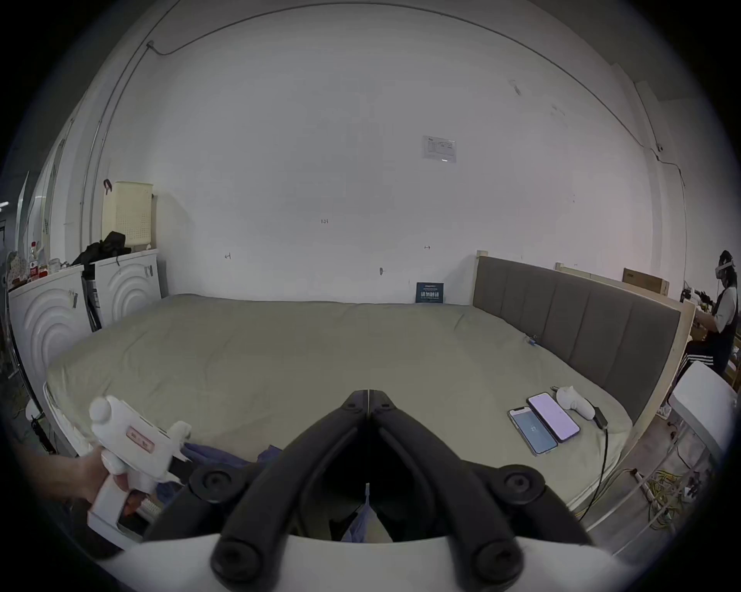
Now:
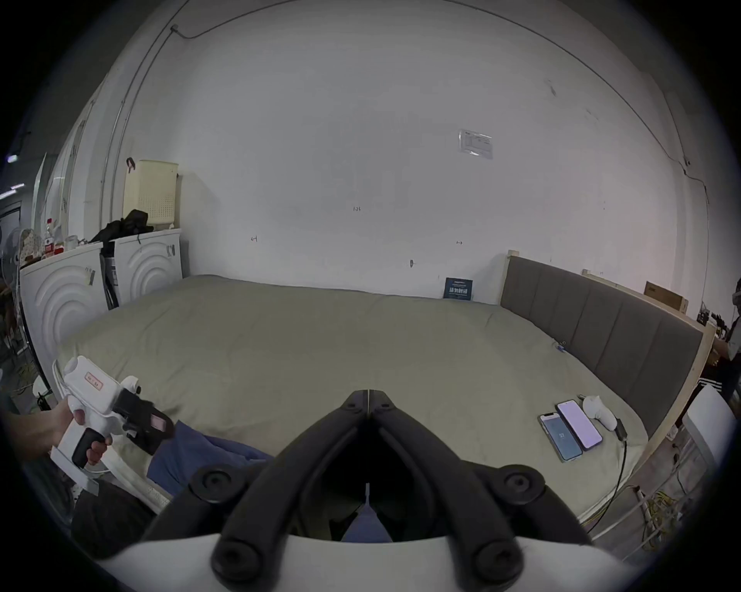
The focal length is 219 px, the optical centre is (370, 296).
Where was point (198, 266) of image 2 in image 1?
[176, 286]
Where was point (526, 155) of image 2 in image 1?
[491, 157]
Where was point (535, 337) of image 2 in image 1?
[506, 333]
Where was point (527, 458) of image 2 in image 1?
[497, 452]
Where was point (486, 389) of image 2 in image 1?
[453, 388]
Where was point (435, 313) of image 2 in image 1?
[408, 318]
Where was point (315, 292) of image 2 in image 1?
[289, 305]
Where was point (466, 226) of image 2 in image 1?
[434, 231]
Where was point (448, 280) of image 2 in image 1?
[419, 285]
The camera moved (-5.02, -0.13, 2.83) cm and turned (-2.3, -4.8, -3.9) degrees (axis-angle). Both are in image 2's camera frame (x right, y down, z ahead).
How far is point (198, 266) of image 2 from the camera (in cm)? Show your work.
In image 1: (176, 286)
Lens distortion: too large to triangulate
Depth ≈ 127.9 cm
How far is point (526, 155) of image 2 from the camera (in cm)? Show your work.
In image 1: (491, 157)
Lens distortion: too large to triangulate
Depth ≈ 99.6 cm
